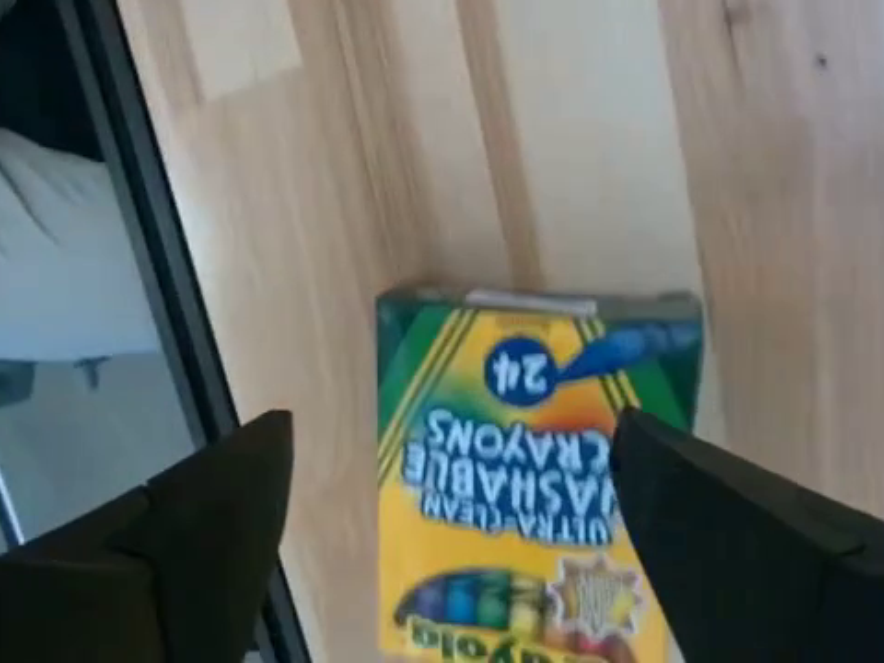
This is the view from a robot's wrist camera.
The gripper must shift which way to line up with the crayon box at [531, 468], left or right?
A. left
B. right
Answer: B. right
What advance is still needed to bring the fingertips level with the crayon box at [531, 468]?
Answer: 15 mm.
